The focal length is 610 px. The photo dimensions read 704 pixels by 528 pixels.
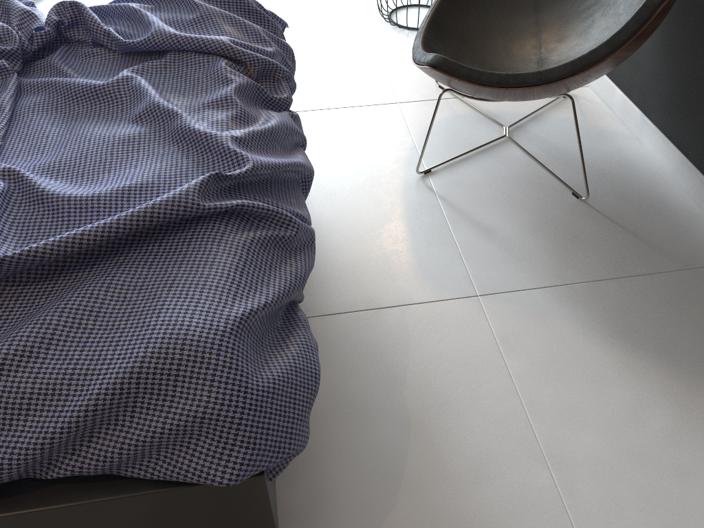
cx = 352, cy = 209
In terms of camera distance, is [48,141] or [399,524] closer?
[399,524]

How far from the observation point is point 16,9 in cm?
171

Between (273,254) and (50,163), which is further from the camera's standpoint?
(50,163)

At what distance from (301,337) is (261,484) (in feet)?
0.90

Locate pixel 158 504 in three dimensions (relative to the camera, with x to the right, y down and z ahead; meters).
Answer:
(-0.33, 0.50, 1.03)

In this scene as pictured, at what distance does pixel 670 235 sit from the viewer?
194 centimetres

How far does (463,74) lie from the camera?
6.09 feet

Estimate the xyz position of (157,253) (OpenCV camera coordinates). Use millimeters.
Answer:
(-370, 83, 1158)

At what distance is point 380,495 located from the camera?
132 centimetres

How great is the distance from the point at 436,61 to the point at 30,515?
1.53 metres

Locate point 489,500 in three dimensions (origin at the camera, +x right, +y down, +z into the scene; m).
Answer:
(0.30, 0.63, 1.31)

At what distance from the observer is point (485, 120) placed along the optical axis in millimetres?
2449

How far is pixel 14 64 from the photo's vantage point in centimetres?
166

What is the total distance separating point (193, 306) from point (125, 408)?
190mm

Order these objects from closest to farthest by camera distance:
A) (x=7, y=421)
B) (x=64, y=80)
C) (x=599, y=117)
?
(x=7, y=421)
(x=64, y=80)
(x=599, y=117)

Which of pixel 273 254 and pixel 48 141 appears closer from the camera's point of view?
pixel 273 254

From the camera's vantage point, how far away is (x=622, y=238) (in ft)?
6.33

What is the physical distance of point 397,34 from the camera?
305cm

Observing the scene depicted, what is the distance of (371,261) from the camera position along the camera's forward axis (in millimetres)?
1856

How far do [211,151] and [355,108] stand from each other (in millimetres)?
1264

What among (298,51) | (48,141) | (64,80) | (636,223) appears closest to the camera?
(48,141)

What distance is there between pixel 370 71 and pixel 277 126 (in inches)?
53.4

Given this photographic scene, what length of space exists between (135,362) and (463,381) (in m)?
0.86
